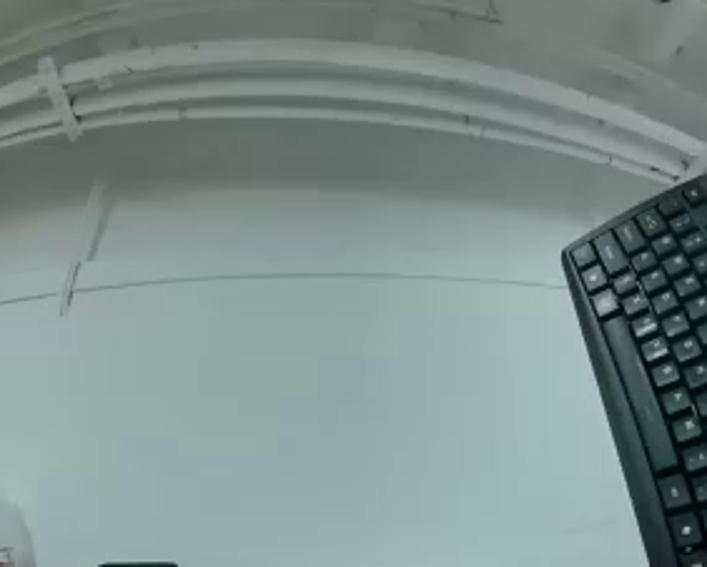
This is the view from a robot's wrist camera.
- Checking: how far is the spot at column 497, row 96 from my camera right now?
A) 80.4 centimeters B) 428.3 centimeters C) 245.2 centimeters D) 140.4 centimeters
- D) 140.4 centimeters
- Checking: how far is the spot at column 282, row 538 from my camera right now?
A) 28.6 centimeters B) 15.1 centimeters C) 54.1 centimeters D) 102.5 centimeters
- D) 102.5 centimeters
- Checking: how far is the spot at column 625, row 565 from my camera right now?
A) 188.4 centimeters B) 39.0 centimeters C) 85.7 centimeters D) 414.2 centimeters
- C) 85.7 centimeters
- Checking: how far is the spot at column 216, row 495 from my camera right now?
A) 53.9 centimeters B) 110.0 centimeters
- B) 110.0 centimeters
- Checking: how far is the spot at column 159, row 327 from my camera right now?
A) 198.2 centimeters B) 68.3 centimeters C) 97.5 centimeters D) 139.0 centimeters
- D) 139.0 centimeters
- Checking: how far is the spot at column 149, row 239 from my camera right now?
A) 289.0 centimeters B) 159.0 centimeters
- B) 159.0 centimeters
